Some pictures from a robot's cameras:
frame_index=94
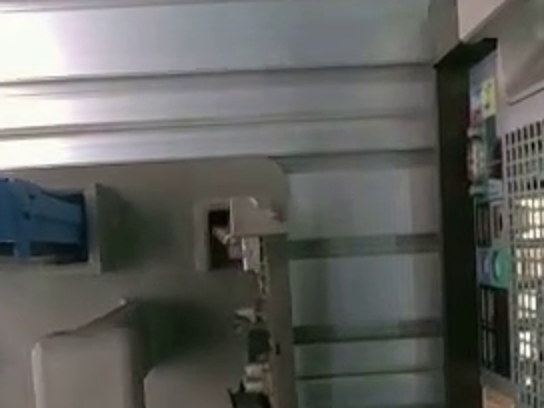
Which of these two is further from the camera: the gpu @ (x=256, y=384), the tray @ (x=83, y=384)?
gpu
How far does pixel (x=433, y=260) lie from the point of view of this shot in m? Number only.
0.37
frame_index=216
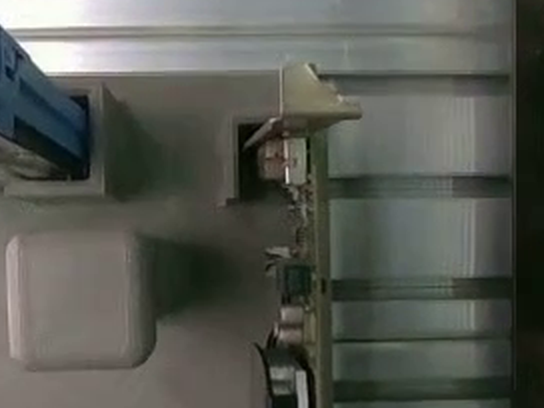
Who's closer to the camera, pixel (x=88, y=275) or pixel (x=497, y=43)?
pixel (x=88, y=275)
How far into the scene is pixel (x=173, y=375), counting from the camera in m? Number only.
0.30
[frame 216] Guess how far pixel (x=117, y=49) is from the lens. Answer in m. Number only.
0.31
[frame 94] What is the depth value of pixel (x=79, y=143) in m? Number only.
0.36
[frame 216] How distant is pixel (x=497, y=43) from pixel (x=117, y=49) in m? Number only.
0.15
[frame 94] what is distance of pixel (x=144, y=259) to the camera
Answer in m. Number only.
0.36
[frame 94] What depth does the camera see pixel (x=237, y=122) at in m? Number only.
0.37
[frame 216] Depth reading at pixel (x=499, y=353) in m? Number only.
0.31
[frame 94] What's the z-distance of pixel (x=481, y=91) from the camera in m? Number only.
0.34
